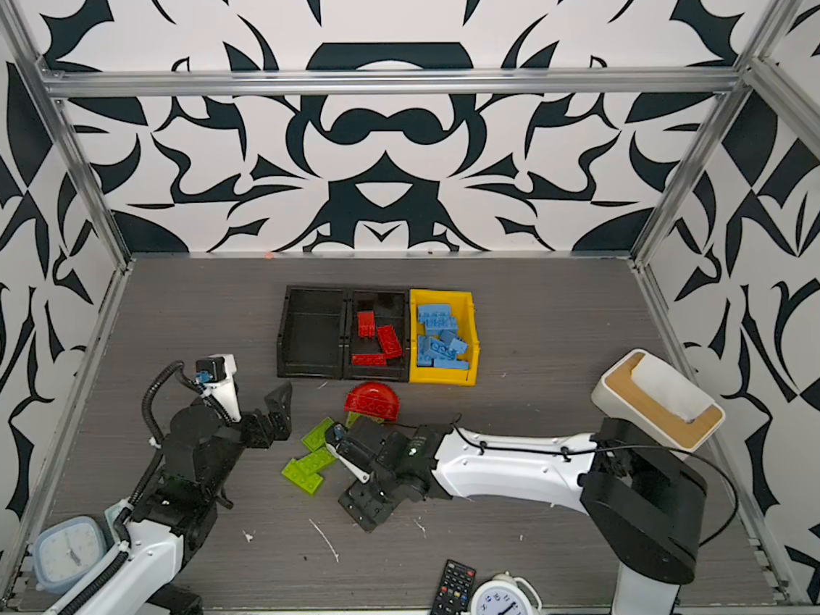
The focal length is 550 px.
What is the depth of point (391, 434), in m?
0.701
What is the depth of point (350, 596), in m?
0.801
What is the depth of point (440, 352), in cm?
103.3
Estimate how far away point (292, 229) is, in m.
1.229
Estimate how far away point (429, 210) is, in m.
1.191
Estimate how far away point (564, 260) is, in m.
1.263
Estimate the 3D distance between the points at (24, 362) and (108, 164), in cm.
41.1
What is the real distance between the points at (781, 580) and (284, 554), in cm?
77.5
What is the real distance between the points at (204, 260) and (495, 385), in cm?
70.0
